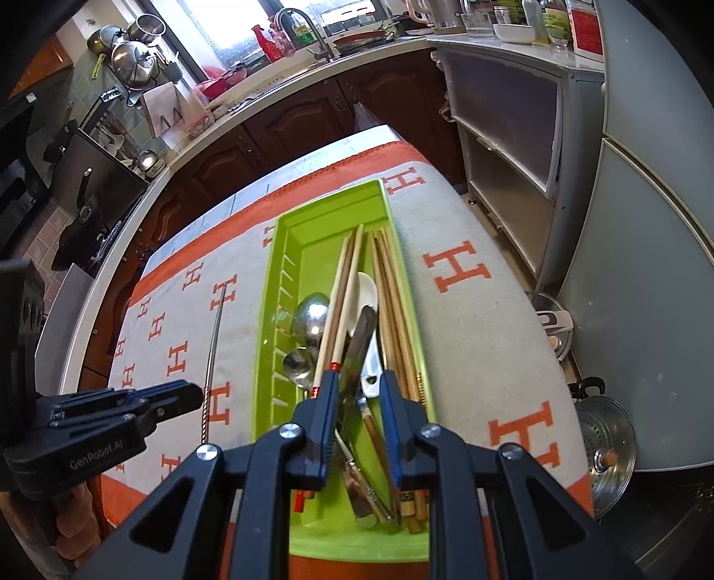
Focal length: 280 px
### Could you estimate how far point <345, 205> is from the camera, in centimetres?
26.9 centimetres

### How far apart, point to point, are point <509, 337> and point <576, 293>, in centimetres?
57.5 centimetres

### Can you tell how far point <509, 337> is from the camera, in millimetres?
174 millimetres

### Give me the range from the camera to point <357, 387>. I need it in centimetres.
17.7 centimetres

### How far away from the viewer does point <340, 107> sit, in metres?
0.770 metres

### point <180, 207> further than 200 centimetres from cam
nope

